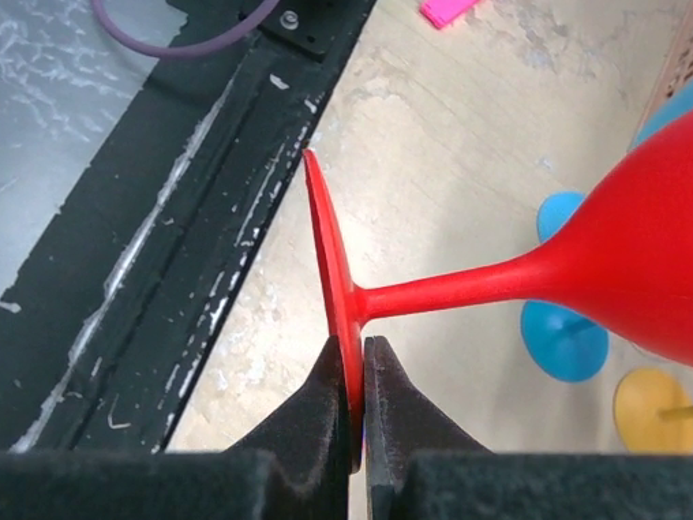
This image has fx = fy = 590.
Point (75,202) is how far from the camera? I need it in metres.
0.356 m
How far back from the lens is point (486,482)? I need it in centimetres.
3.2 cm
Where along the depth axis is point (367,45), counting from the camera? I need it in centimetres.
47.8 cm
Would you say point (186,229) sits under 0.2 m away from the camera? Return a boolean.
false
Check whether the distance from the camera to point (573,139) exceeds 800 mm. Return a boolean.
false
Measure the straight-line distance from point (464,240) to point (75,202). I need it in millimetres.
261 mm
